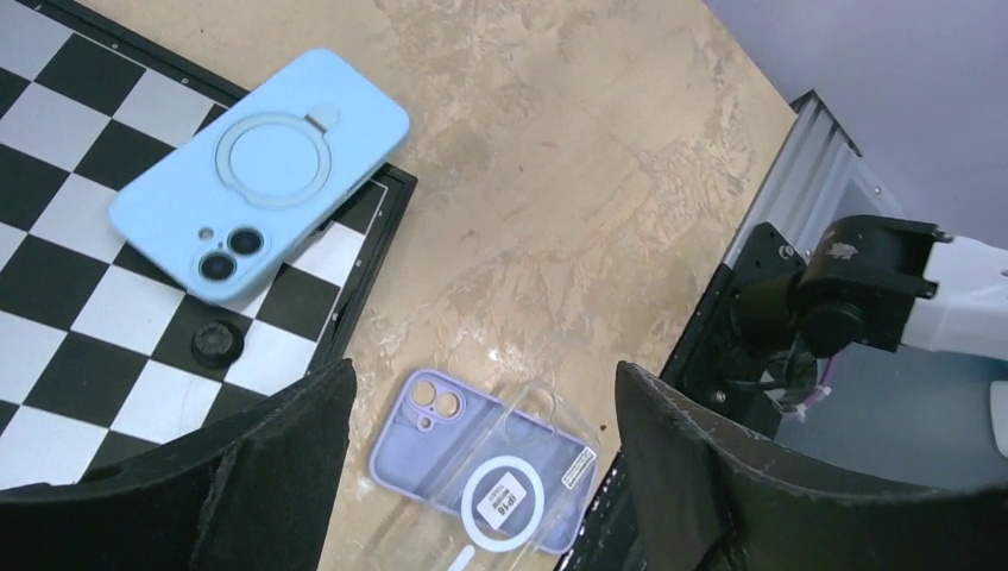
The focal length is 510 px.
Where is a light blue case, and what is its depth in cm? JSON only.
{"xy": [282, 159], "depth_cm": 27.4}
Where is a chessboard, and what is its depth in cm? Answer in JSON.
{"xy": [109, 391], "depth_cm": 24.3}
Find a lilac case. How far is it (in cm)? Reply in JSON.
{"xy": [424, 443], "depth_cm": 32.0}
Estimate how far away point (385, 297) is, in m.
0.33
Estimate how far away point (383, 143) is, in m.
0.29
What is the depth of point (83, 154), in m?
0.26
